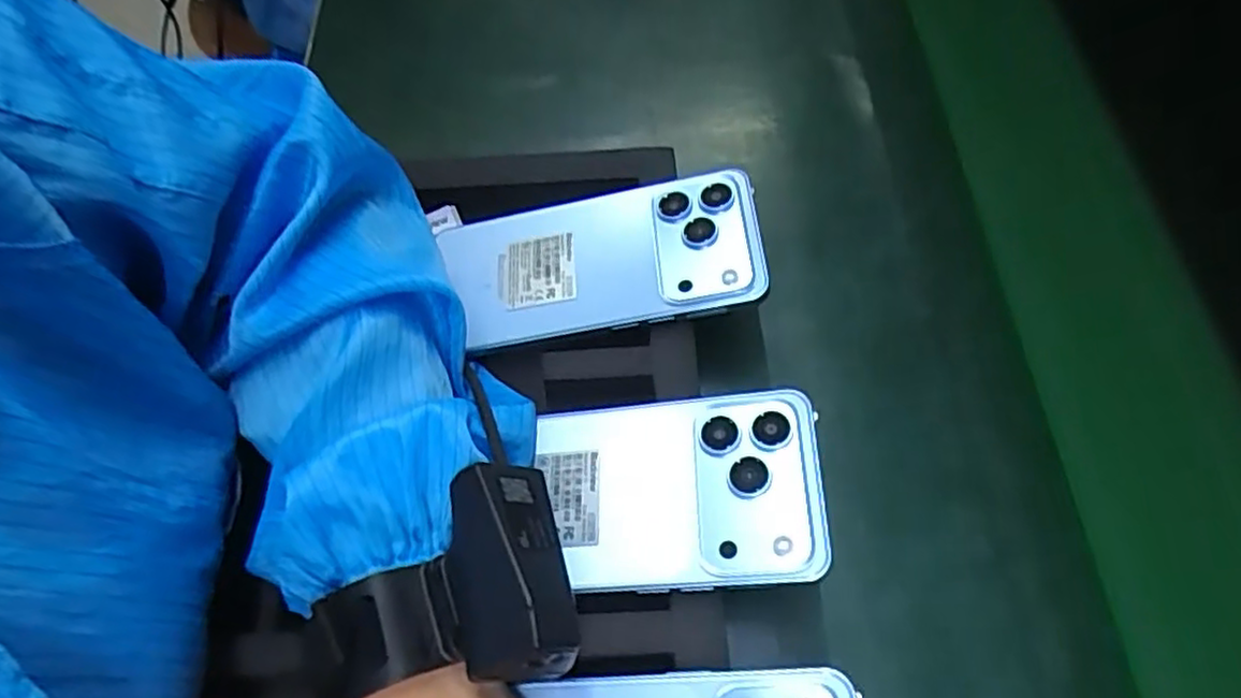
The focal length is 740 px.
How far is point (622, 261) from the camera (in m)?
0.352
